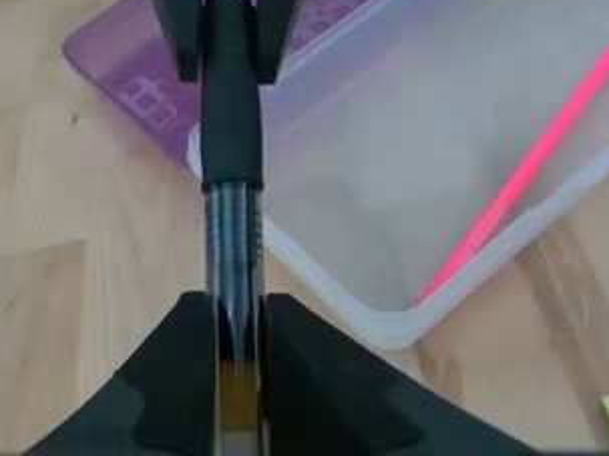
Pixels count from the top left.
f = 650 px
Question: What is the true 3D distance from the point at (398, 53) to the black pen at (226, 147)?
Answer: Around 25.8 centimetres.

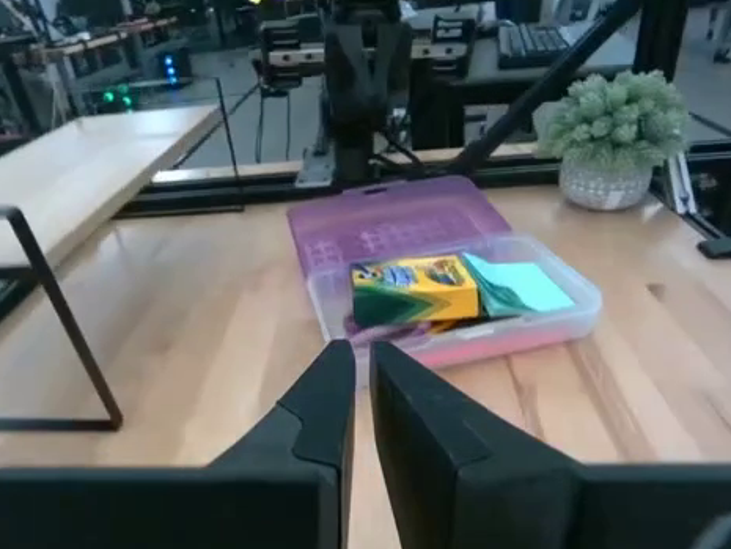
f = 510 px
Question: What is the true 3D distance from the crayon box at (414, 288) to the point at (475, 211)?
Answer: Around 19.3 centimetres.

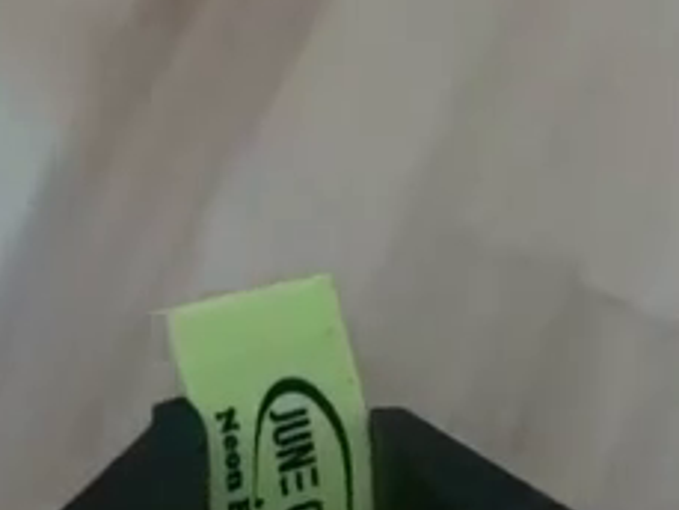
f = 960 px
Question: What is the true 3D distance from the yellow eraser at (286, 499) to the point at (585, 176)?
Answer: Around 6.1 centimetres.

